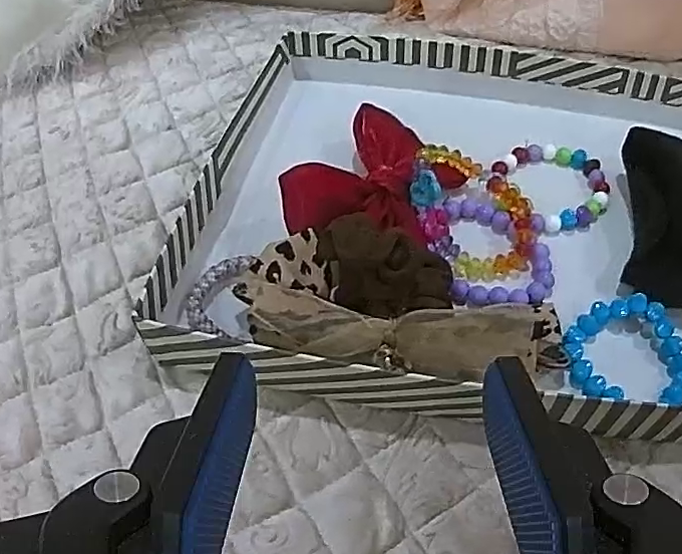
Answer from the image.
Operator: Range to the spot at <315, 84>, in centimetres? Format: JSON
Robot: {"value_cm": 39.1}
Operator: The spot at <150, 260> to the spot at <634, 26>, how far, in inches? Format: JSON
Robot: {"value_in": 14.4}
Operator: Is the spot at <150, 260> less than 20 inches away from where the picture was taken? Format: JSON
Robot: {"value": true}
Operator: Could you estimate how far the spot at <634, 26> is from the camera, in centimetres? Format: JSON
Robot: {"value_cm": 38.8}
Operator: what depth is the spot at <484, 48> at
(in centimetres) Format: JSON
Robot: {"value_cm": 35.2}
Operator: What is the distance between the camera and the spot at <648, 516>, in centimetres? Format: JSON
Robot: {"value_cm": 7.0}
